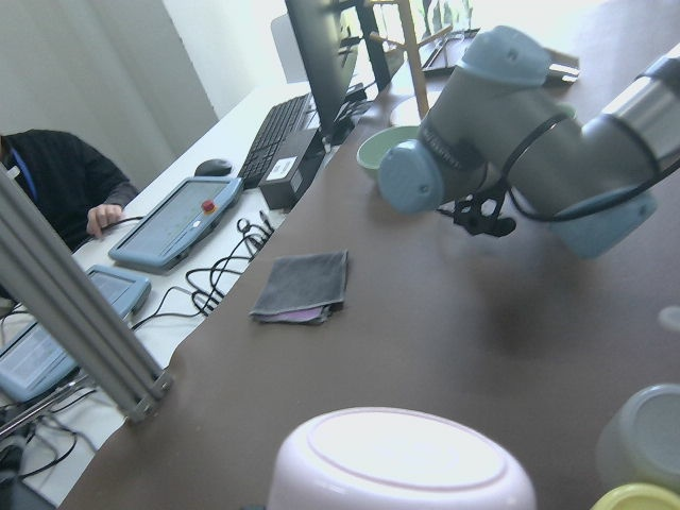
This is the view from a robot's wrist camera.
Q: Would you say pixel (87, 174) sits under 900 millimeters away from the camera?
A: No
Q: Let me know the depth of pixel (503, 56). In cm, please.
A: About 45.5 centimeters
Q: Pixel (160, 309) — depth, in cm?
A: About 97.7 centimeters
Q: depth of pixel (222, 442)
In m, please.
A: About 0.565 meters
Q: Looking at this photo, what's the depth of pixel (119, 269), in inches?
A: About 42.8 inches
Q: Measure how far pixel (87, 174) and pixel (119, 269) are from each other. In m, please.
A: About 0.492 meters
